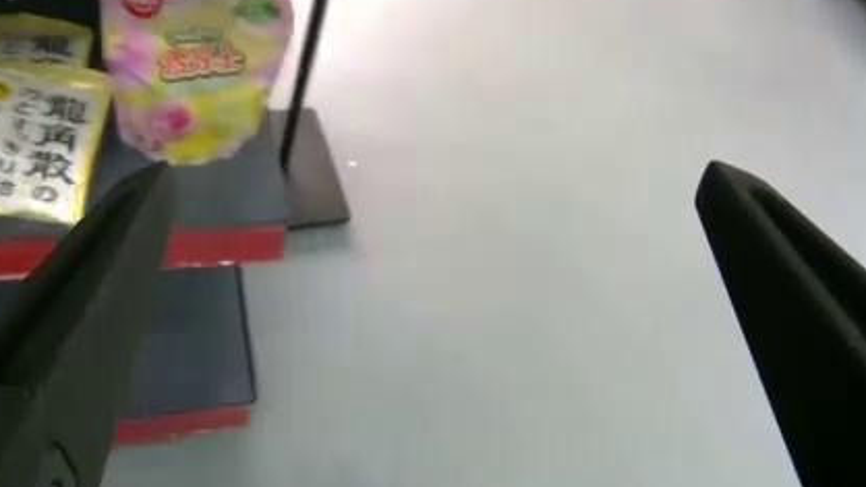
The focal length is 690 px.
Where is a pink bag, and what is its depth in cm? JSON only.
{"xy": [193, 65], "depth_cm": 64.6}
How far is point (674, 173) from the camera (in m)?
1.826
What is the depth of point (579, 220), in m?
1.610
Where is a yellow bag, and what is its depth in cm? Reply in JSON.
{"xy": [21, 117], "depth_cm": 68.3}
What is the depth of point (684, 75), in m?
2.089
